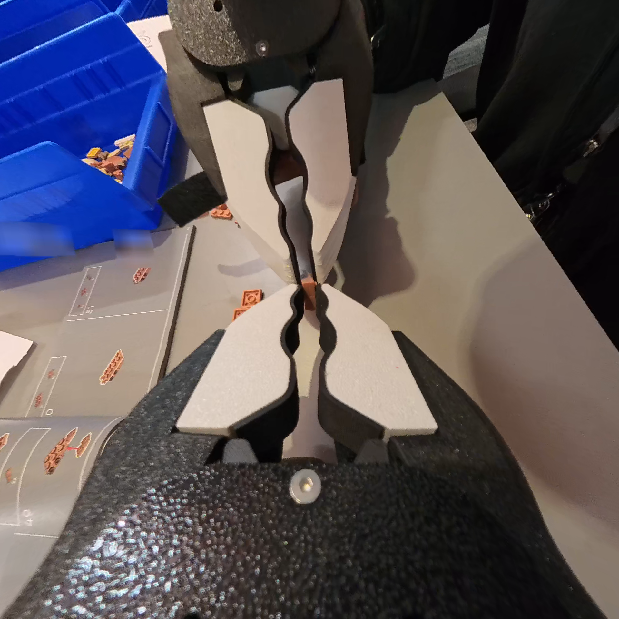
So how far away from us is pixel (555, 444) in this picture? Report lengths in meters. Roughly is fine.
Answer: 0.13 metres
Kindly provide the distance between pixel (555, 444) and pixel (546, 240). Report lengths in meters. Roughly is fine.
Answer: 0.14 metres
how about pixel (374, 493), is it farther than 0.1 metres from the camera
(yes/no)
Answer: No
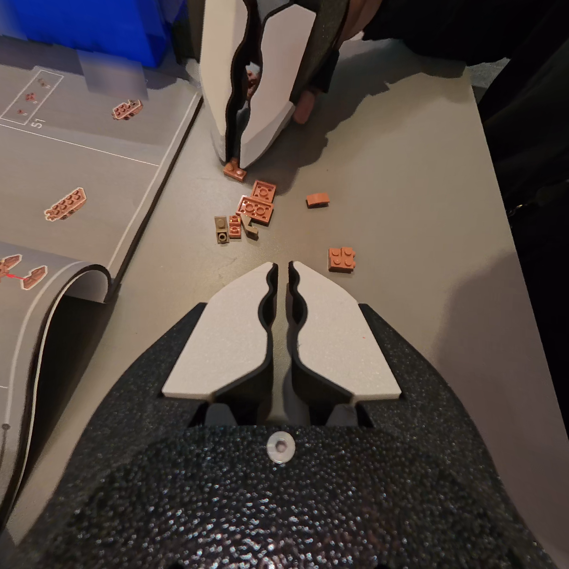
So how far away from us is pixel (196, 41) in this picture? Report lengths in meters. Roughly is fine.
Answer: 0.15 metres
Kindly provide the distance between pixel (272, 452) and pixel (196, 41). Report lengths in meters. Roughly is fine.
Answer: 0.21 metres
how about pixel (265, 427), is it farther than 0.02 metres from the camera
(yes/no)
Answer: Yes
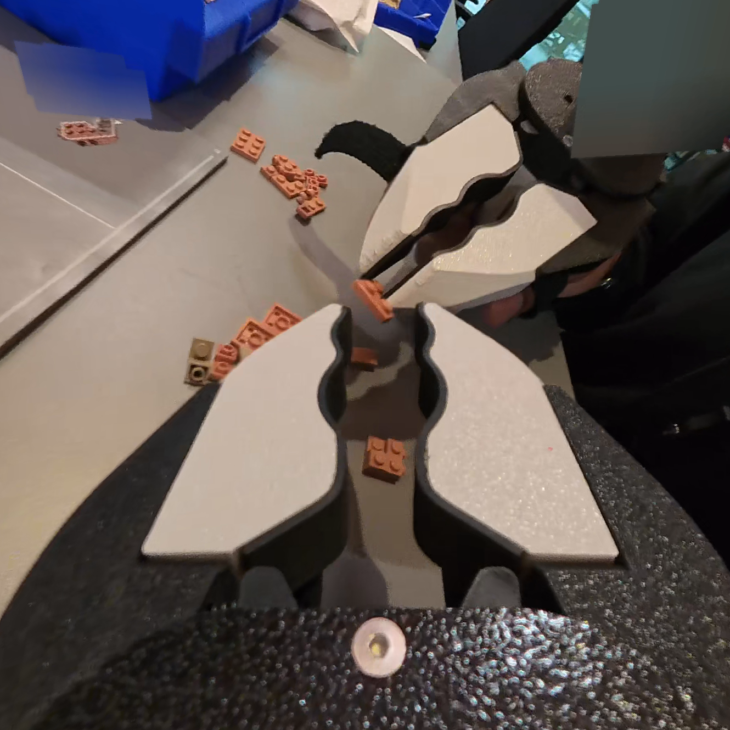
So how far away from us is pixel (456, 476) in this picture? Report lengths in meters. Roughly is fine.
Answer: 0.07 metres
Kindly provide the distance between pixel (617, 551) and pixel (66, 248). Report lengths in meters. Roughly is fine.
Answer: 0.20 metres
how about pixel (66, 248), is it farther than 0.09 metres from the camera
(yes/no)
Answer: Yes
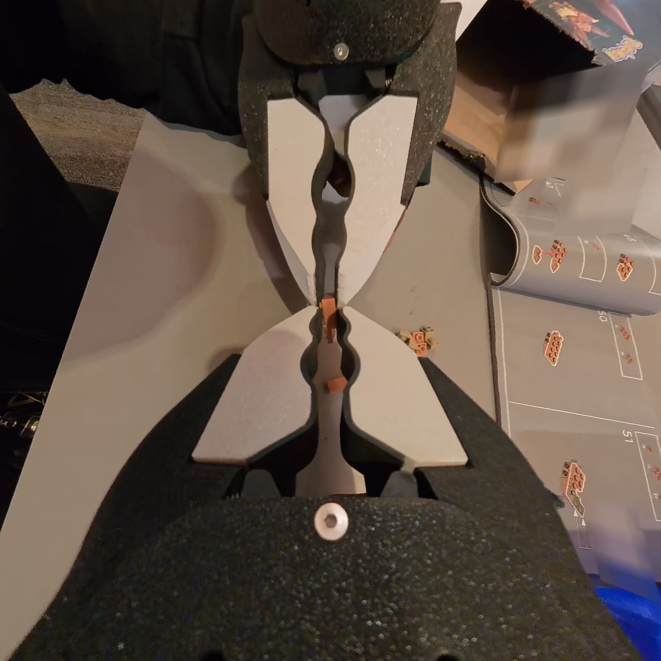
So how far away from us is pixel (191, 106) in this picture? Report lengths in meters. Roughly is fine.
Answer: 0.23 metres
Kindly provide the distance between pixel (191, 106) and pixel (476, 286). Report lengths in meters. Roughly is fine.
Answer: 0.28 metres
how about pixel (476, 286), is it farther than 0.14 metres from the camera
(yes/no)
Answer: Yes
